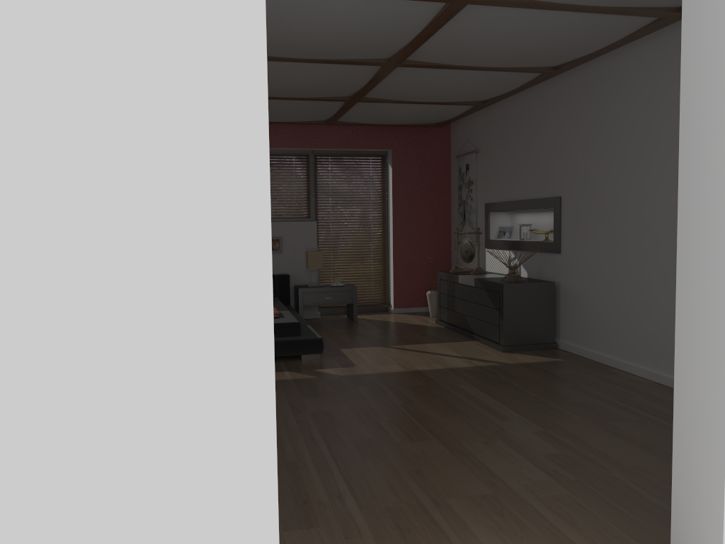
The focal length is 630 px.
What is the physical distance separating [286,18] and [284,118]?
329 cm

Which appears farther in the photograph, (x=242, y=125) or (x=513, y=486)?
(x=513, y=486)

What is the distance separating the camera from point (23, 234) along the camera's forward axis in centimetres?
126

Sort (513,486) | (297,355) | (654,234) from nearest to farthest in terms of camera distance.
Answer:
1. (513,486)
2. (654,234)
3. (297,355)

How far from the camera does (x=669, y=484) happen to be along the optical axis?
2703 mm

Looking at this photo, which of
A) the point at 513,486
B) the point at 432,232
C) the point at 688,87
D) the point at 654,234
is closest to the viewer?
the point at 688,87

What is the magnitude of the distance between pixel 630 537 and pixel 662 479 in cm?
62

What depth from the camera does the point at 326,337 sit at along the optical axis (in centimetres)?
644

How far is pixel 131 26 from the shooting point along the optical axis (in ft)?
4.21

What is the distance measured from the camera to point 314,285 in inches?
294

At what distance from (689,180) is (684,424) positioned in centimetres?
71

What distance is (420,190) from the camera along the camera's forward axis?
8117mm

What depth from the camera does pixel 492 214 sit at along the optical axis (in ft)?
23.2

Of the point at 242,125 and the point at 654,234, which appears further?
the point at 654,234

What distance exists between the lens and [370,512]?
2484 millimetres

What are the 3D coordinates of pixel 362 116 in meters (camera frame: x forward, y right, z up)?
(6.95, 0.00, 1.72)

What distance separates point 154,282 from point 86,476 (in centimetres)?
43

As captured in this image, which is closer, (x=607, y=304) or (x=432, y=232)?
(x=607, y=304)

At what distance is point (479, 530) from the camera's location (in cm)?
233

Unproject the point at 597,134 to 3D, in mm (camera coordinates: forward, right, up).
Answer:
(5048, 1893, 1107)

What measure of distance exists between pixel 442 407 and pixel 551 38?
2.47 m

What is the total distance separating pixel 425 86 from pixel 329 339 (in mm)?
2596

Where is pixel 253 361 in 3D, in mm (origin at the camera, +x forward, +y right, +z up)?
(1385, -241, -198)
